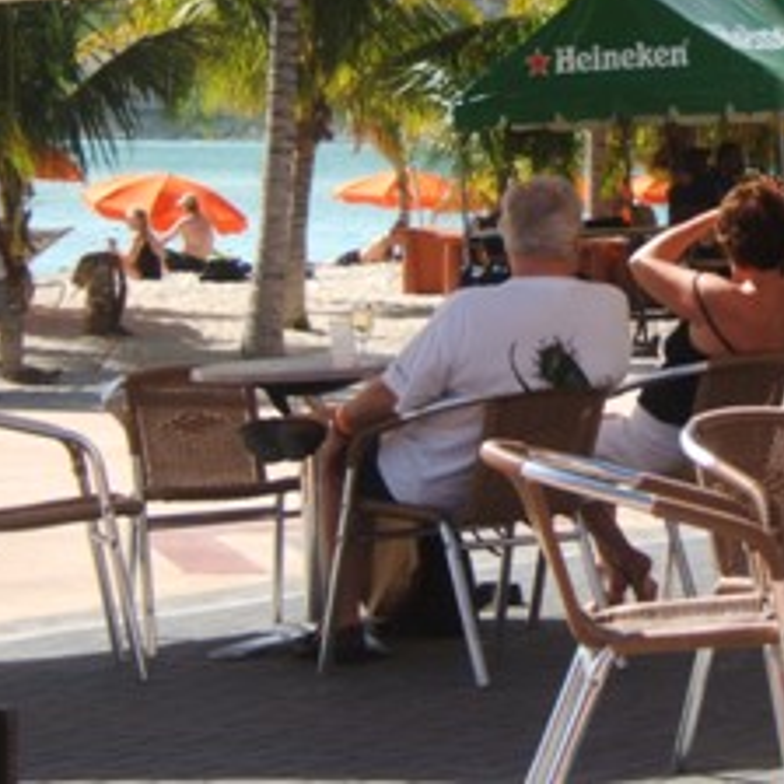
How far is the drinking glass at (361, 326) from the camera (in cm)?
1256.6
